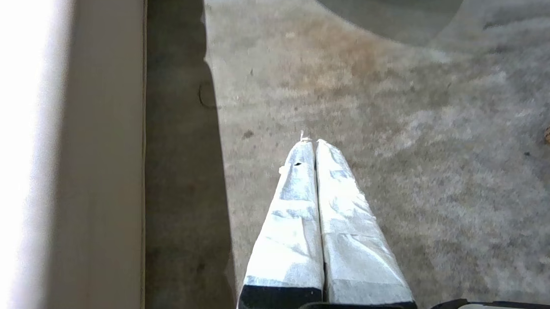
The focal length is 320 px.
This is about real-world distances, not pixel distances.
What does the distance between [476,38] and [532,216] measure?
1.746 feet

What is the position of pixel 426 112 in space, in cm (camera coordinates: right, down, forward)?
(39.3, -10.8, 82.0)

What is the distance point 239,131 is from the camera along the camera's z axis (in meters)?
0.81

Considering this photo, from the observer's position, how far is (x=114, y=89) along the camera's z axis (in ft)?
1.63

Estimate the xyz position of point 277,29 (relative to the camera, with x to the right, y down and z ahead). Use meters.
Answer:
(0.007, -0.366, 0.955)

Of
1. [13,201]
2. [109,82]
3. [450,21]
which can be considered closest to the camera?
[13,201]

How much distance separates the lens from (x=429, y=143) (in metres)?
0.78

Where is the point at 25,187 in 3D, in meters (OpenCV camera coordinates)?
(-0.229, 0.031, 0.295)

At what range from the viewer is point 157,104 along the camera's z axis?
0.85 meters

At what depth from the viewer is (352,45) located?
92.4 cm

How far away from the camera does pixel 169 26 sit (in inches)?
38.16

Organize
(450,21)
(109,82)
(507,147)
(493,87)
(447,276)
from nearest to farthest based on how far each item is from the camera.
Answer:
1. (109,82)
2. (447,276)
3. (507,147)
4. (493,87)
5. (450,21)

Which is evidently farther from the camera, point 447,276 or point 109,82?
point 447,276

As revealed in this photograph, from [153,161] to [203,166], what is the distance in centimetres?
12.2

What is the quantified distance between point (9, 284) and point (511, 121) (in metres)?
1.00

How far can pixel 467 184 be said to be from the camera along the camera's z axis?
731 mm

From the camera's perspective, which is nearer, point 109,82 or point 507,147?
point 109,82

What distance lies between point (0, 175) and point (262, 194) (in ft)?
1.63

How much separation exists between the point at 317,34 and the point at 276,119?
1.036 feet

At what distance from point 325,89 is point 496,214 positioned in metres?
0.50

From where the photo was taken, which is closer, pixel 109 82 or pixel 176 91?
pixel 109 82

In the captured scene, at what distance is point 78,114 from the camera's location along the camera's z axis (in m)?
0.38

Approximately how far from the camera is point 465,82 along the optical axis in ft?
2.81
